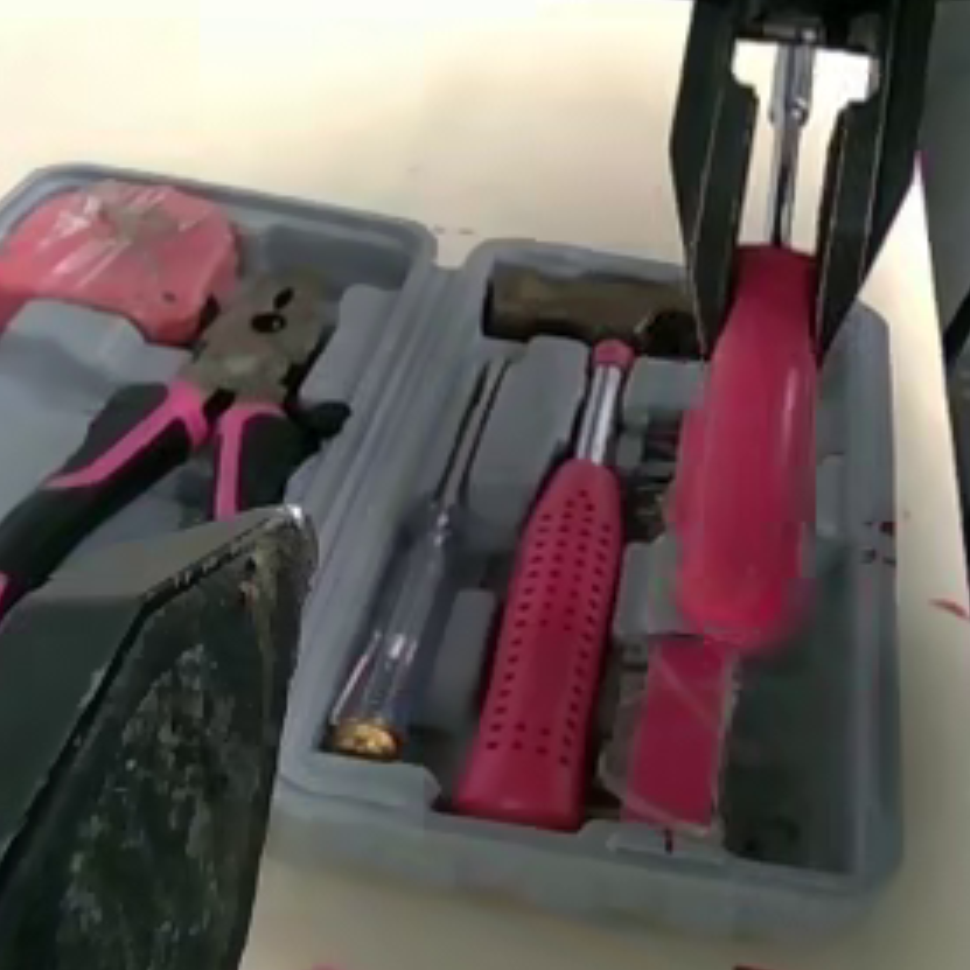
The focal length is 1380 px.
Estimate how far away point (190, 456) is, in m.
0.309
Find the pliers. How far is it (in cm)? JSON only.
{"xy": [232, 400], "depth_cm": 32.4}
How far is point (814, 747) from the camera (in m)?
0.275
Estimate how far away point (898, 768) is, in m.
0.265
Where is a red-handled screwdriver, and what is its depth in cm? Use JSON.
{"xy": [534, 733], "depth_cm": 25.4}
